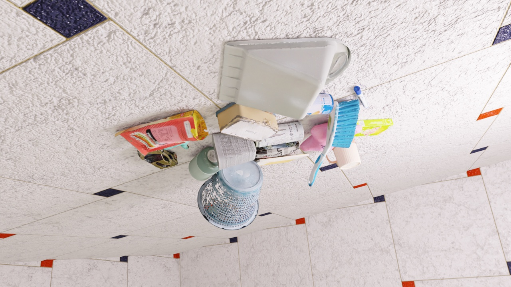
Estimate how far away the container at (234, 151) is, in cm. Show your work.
Edges: (214, 150), (256, 150)
Real size across the line of sight ≈ 12.3 cm
Apparent size = 256 − 214 = 42 px
Focal length ≈ 370 px
Distance from the camera = focal length × real size ÷ apparent size = 370 × 12.3 ÷ 42 = 108.4 cm
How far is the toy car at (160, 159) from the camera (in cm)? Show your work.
Edges: (140, 158), (177, 156)
Real size across the line of sight ≈ 10.9 cm
Apparent size = √((177 − 140)² + (158 − 156)²) = 37 px
Distance from the camera = focal length × real size ÷ apparent size = 370 × 10.9 ÷ 37 = 109.0 cm
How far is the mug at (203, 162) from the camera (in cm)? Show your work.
Edges: (189, 172), (214, 153)
Real size across the line of sight ≈ 10.2 cm
Apparent size = √((214 − 189)² + (172 − 153)²) = 31 px
Distance from the camera = focal length × real size ÷ apparent size = 370 × 10.2 ÷ 31 = 121.7 cm
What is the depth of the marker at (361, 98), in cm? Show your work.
Edges: (355, 85), (366, 108)
Real size across the line of sight ≈ 7.0 cm
Apparent size = √((366 − 355)² + (108 − 85)²) = 25 px
Distance from the camera = focal length × real size ÷ apparent size = 370 × 7.0 ÷ 25 = 103.6 cm
